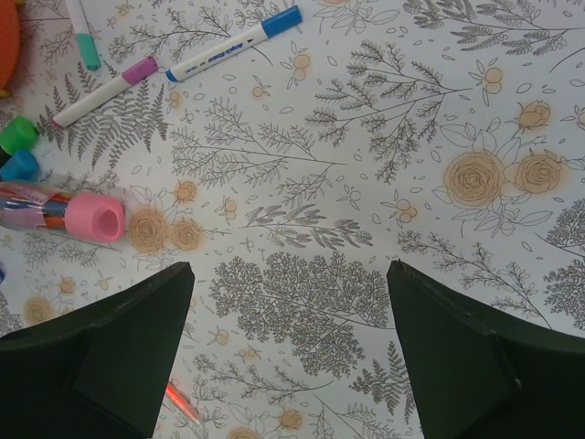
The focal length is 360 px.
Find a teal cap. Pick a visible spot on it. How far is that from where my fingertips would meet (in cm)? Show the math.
Where the fingertips would meet: at (289, 269), depth: about 14.9 cm
Teal cap: at (86, 43), depth: about 32.7 cm
Ahead = object depth - fingertip depth = 32.7 - 14.9 = 17.8 cm
Right of the fingertips: about -18.9 cm
Down from the fingertips: about -18.5 cm
Total distance = sqrt(ahead^2 + right^2 + down^2) = sqrt(17.8^2 + (-18.9)^2 + (-18.5)^2) = 31.9 cm
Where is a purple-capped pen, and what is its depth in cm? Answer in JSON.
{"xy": [141, 70], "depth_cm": 31.3}
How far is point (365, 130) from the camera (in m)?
0.274
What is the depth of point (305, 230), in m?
0.294
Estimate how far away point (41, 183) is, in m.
0.338
